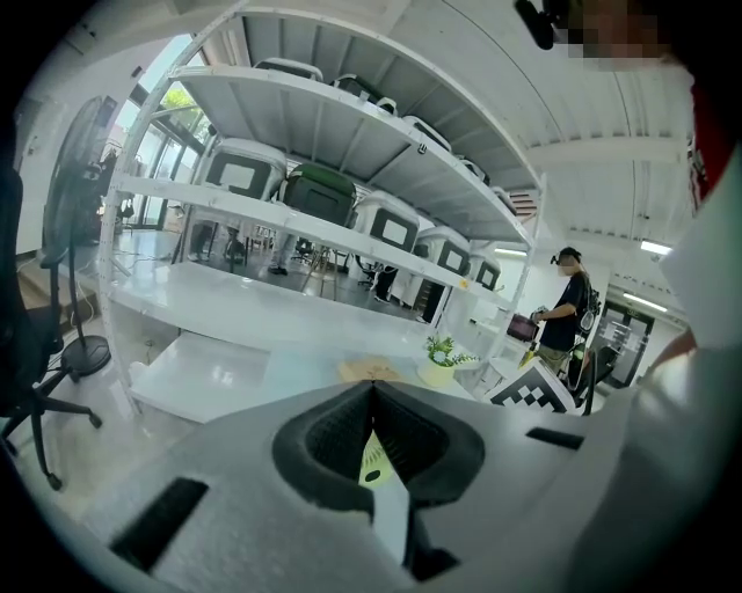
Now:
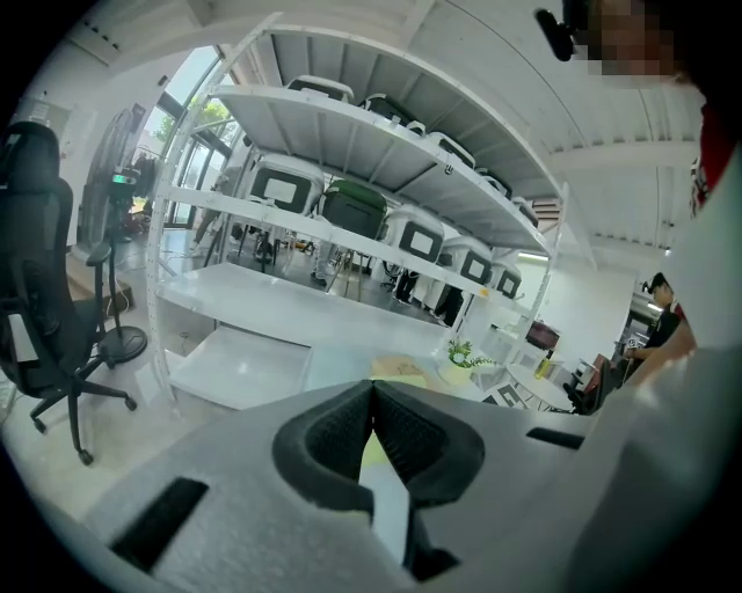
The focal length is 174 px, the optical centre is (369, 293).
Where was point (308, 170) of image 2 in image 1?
[270, 154]
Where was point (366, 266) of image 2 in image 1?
[343, 265]
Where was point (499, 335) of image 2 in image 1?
[479, 329]
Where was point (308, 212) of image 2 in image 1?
[268, 198]
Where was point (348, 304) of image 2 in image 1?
[324, 303]
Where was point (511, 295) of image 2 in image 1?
[491, 287]
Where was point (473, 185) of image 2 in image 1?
[449, 169]
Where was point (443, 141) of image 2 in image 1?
[417, 125]
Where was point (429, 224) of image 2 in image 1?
[402, 212]
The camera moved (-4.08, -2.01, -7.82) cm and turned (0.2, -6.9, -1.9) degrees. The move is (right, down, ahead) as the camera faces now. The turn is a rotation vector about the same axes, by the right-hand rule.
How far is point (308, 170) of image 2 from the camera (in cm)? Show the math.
Match in image 1: (270, 154)
Lens distortion: too large to triangulate
Depth by eye ≈ 60.7 cm
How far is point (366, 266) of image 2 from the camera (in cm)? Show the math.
Match in image 1: (343, 265)
Lens distortion: small
Without the rotation = (343, 265) rotated by (-0.2, 6.9, 1.9) degrees = (365, 265)
Parallax in x = 365 − 366 = -1 px, too small to triangulate
Depth by eye ≈ 576.5 cm
